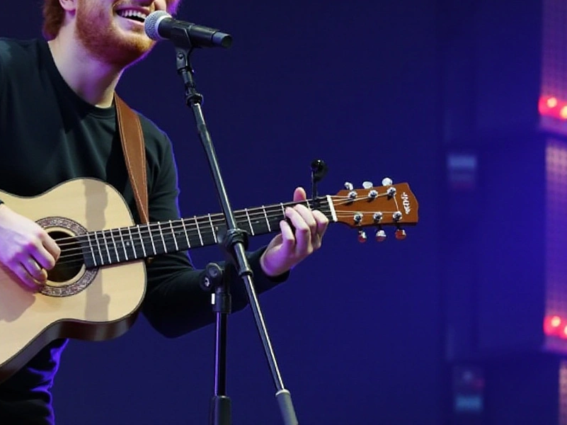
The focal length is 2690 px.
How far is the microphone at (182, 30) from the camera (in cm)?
609.0
